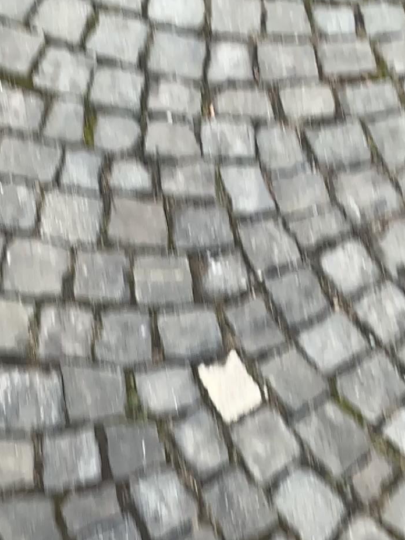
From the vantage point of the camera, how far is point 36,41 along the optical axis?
1.61 metres

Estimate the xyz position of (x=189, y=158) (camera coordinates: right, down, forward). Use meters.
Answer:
(-0.02, -0.19, 1.56)

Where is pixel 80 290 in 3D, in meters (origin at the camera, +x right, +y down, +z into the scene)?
(-0.19, 0.03, 1.40)

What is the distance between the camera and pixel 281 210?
155 centimetres

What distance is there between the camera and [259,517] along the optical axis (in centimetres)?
130

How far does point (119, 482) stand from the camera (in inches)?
50.4

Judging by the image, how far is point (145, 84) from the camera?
5.28 feet

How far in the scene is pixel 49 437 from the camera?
1.29 m

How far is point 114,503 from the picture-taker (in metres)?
1.27

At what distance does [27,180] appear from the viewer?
1478 millimetres

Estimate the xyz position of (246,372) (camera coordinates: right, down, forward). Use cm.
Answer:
(6, 15, 140)

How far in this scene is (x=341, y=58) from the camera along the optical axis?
1.72m

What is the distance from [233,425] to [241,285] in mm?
231
